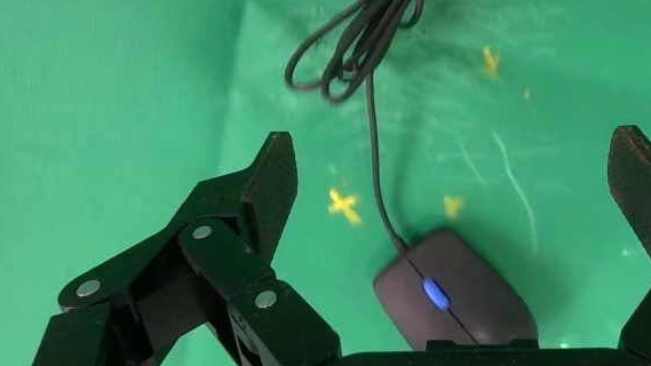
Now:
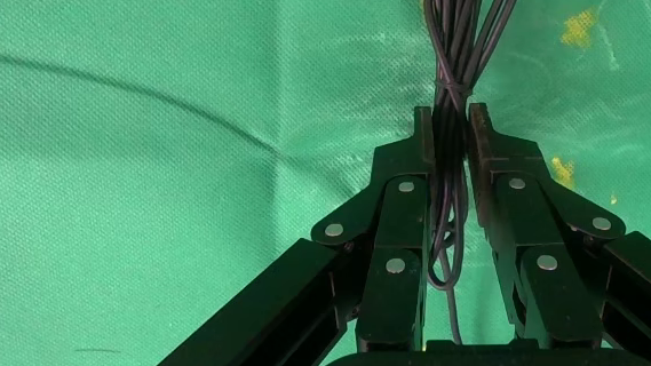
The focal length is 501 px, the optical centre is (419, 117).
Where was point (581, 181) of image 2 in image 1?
[504, 72]
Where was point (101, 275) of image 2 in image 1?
[58, 75]
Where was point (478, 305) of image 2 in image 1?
[401, 168]
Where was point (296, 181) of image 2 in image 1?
[262, 20]
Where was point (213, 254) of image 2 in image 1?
[172, 75]
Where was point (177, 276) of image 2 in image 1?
[134, 90]
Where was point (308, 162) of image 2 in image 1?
[276, 6]
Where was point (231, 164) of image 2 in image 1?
out of view
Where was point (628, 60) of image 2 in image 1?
out of view
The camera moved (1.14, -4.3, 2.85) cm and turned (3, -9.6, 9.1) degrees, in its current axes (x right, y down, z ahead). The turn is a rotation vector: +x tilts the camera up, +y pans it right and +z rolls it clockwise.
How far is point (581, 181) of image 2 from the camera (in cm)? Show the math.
In image 1: (504, 72)
Lens distortion: small
Corrected for the turn = (504, 72) rotated by (-3, 9.6, -9.1) degrees = (586, 77)
Disparity in y = 77 - 181 = -104 px
Pixels from centre = 77 - 117 = -40 px
Depth = (focal length · move down - pixels from centre · move ahead) / disparity = (501 · (-4.3) - (-40) · 2.85) / (-104) = (-2154.3 - (-114)) / (-104) = -2040.3 / (-104) = 19.6 cm
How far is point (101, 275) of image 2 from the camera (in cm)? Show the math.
In image 1: (58, 75)
Lens distortion: small
Corrected for the turn = (58, 75) rotated by (-3, 9.6, -9.1) degrees = (173, 150)
Disparity in y = 150 - 275 = -125 px
Pixels from centre = 150 - 117 = 33 px
Depth = (focal length · move down - pixels from centre · move ahead) / disparity = (501 · (-4.3) - 33 · 2.85) / (-125) = (-2154.3 - 94.05) / (-125) = -2248.35 / (-125) = 18.0 cm
